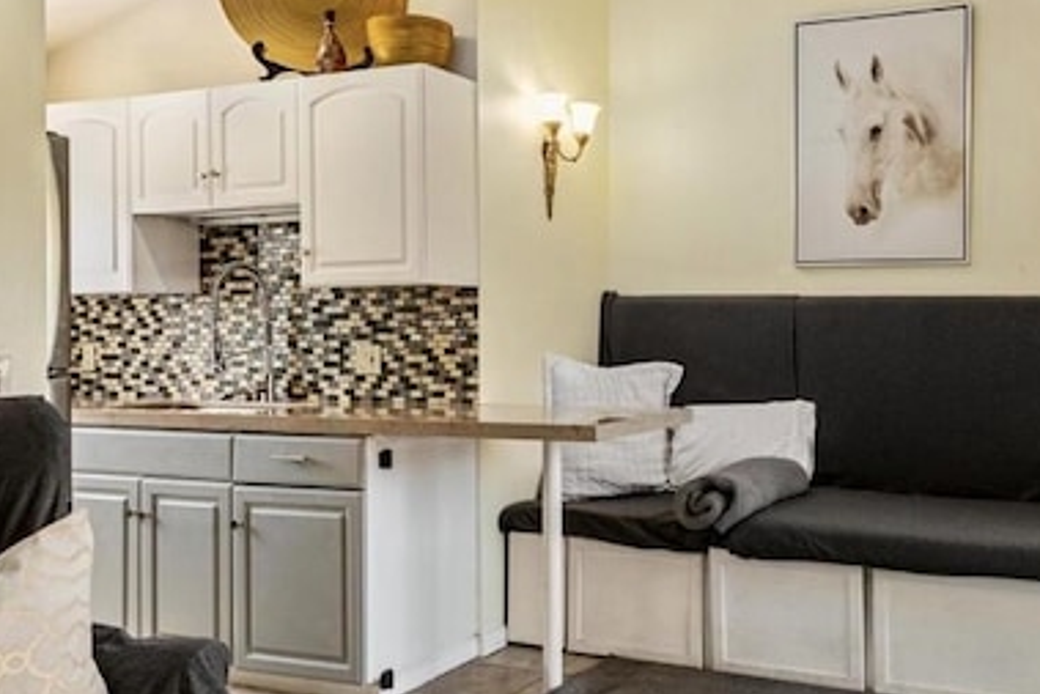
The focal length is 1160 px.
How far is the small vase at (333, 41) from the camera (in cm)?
413.7
